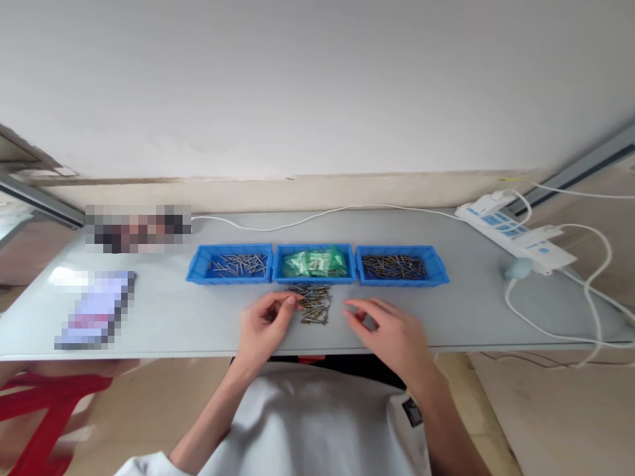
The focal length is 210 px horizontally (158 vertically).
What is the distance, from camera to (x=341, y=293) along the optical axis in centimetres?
38.7

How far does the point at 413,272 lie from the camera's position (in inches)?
16.12

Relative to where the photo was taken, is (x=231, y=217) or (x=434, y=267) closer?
(x=434, y=267)

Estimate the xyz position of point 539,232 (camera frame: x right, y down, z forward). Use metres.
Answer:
(0.419, -0.014, 0.416)

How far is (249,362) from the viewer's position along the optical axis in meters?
0.271

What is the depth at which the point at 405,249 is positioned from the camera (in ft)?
1.349

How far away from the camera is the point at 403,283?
0.372 m

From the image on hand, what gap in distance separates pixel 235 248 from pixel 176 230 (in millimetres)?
159

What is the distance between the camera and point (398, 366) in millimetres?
263

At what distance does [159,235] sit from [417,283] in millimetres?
531

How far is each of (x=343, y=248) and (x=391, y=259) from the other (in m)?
0.102

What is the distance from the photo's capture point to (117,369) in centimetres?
83.1

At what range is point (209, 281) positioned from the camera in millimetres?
369

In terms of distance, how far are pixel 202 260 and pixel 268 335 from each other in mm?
229

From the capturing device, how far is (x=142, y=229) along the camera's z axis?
0.414 m

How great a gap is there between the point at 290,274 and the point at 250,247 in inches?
4.30

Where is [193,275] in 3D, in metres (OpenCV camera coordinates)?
(-0.225, 0.089, 0.363)

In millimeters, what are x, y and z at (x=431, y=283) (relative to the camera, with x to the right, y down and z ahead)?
(198, 106, 371)

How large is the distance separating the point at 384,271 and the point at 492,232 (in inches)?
10.92

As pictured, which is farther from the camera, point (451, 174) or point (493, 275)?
point (451, 174)
